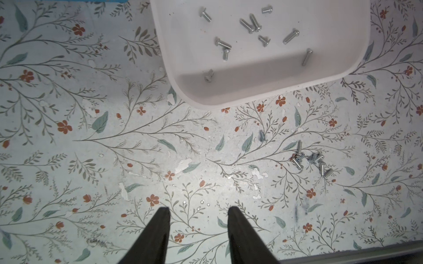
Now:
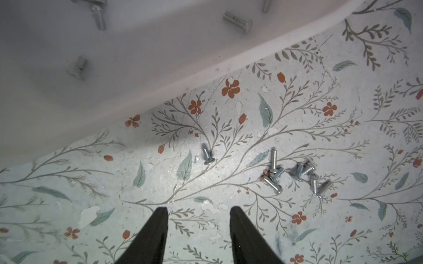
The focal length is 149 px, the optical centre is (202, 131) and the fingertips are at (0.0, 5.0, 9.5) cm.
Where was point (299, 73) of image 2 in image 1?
[317, 99]
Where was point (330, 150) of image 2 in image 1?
[332, 148]
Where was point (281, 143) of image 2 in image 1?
[304, 138]
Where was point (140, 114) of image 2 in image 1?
[231, 106]
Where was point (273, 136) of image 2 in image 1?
[300, 133]
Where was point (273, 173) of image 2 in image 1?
[299, 156]
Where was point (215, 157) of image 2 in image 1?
[266, 139]
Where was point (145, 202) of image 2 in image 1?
[219, 162]
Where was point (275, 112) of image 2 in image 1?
[302, 118]
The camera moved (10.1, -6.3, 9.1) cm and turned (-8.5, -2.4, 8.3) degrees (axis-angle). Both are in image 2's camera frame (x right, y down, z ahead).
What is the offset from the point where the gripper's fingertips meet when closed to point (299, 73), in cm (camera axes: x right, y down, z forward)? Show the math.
Same point in image 1: (317, 99)
Lens distortion: small
With the camera's turn undone = (317, 99) rotated by (8.5, 2.4, -8.3) degrees = (326, 55)
Parallax in x = 326 - 299 = 27 px
Pixels from centre = 326 - 202 = 124 px
Depth = (focal length * move right - pixels from centre * move ahead) / parallax = (149 * 10.1 - 124 * 9.1) / 27 = (1504.9 - 1128.4) / 27 = 376.5 / 27 = 13.9 cm
Right of the camera ~ 9.1 cm
Down from the camera ~ -5.1 cm
Offset = (right, down, depth) - fingertips = (9.1, -5.1, 13.9) - (0.0, 5.0, 9.5) = (9.1, -10.1, 4.4) cm
Is that point where the fingertips would close? no
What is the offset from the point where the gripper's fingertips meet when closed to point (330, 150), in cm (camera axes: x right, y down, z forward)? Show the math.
Same point in image 1: (332, 148)
Lens distortion: small
With the camera's turn undone = (332, 148) rotated by (8.5, 2.4, -8.3) degrees = (343, 106)
Parallax in y = 106 - 150 = -44 px
Pixels from centre = 106 - 131 = -25 px
Depth = (focal length * move down - pixels from centre * move ahead) / parallax = (149 * (-6.3) - (-25) * 9.1) / (-44) = (-938.7 - (-227.5)) / (-44) = -711.2 / (-44) = 16.2 cm
Right of the camera = (x - centre x) * depth / focal length = (330 - 202) * 16.2 / 149 = 13.9 cm
Down from the camera = (y - centre y) * depth / focal length = (150 - 131) * 16.2 / 149 = 2.1 cm
Offset = (right, down, depth) - fingertips = (13.9, 2.1, 16.2) - (0.0, 5.0, 9.5) = (13.9, -2.9, 6.7) cm
Is that point where the fingertips would close? no
